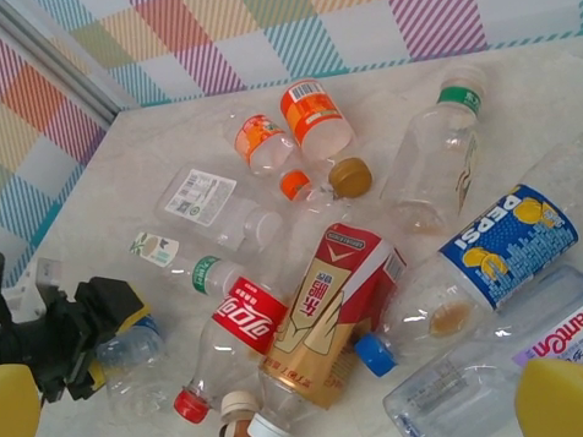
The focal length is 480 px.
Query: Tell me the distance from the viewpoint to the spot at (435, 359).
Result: 34.3 cm
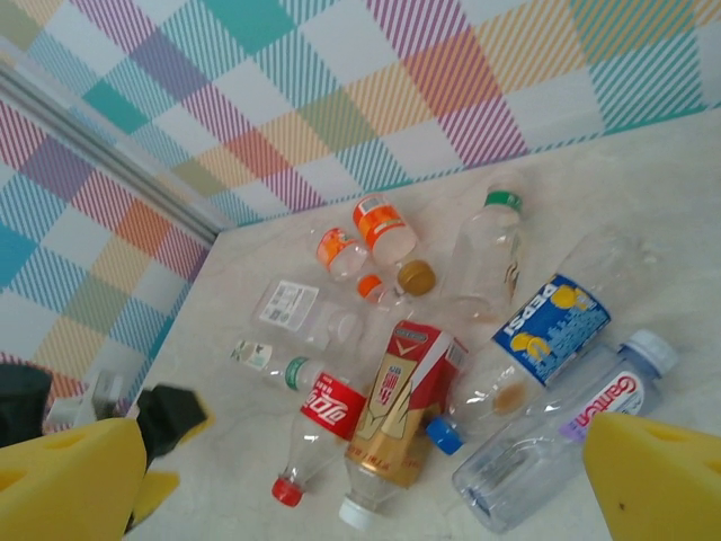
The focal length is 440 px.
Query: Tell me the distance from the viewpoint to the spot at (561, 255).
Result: 43.6 cm
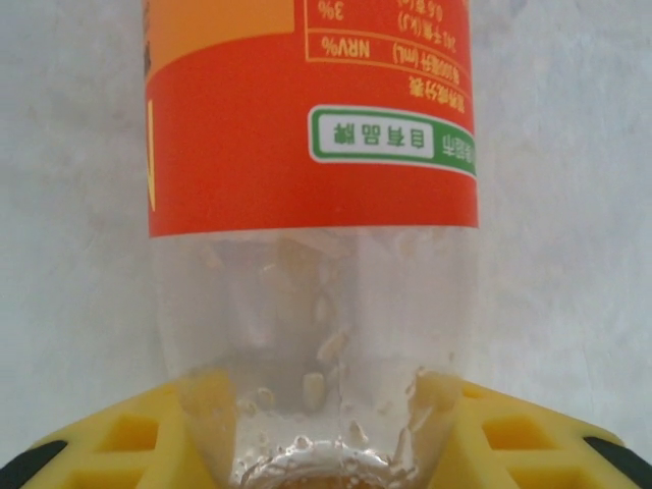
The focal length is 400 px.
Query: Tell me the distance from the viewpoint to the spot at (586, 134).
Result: 13.2 cm
